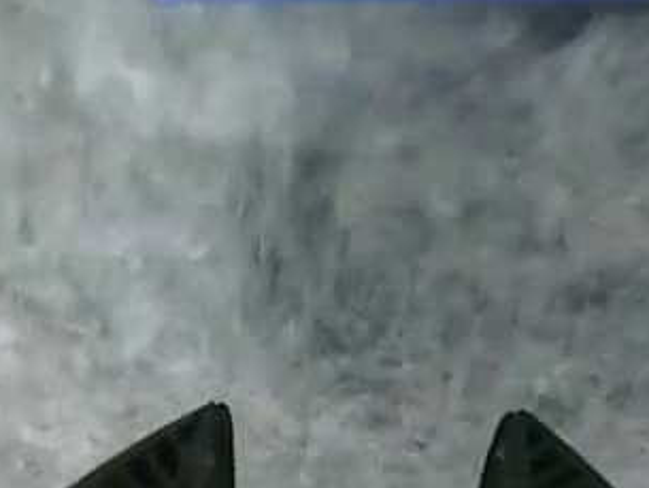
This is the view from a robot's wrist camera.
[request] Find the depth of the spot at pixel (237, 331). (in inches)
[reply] 5.4 inches.
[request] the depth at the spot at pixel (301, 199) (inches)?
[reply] 5.2 inches.
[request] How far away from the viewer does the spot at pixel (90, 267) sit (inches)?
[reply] 5.3 inches.
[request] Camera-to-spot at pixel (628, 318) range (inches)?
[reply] 5.4 inches.
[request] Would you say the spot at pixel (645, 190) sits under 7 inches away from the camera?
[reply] Yes.
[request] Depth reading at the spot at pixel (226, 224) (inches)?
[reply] 5.2 inches.
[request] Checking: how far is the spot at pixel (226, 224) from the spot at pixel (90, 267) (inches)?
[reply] 0.8 inches.
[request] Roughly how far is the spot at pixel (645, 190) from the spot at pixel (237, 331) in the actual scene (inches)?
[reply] 2.4 inches.
